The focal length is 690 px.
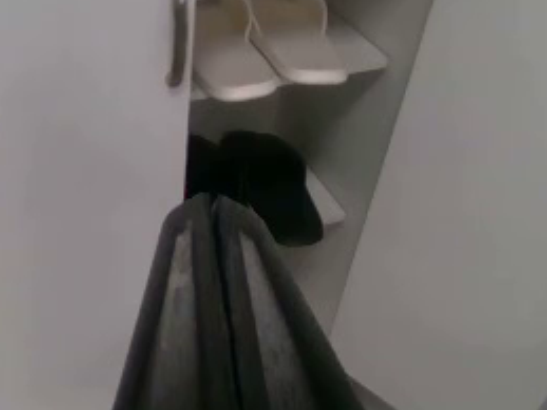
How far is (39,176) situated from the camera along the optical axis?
20.32 inches

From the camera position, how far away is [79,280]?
24.01 inches

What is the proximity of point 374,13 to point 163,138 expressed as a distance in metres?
0.288

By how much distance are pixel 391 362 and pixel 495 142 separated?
33.4 centimetres

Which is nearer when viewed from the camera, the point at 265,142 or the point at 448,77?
the point at 448,77

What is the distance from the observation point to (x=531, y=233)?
0.674 meters

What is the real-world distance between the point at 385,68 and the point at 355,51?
34 millimetres

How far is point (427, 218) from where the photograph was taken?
745mm

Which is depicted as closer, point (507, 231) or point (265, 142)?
point (507, 231)

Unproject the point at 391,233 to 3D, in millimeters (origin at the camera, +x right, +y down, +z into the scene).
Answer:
(125, 32, 788)

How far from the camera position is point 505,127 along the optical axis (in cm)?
64.5

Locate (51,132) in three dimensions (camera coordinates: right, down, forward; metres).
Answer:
(-0.165, -0.054, 0.498)

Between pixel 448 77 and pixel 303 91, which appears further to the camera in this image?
pixel 303 91

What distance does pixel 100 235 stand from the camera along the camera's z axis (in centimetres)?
58.8

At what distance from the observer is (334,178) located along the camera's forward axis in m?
0.862

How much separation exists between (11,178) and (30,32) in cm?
11.8

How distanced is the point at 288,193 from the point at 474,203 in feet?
0.750

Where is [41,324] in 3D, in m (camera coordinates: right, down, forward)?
(-0.218, 0.112, 0.621)

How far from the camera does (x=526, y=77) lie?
24.00 inches

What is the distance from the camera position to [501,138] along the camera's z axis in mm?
652

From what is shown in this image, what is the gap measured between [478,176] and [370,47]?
170 millimetres
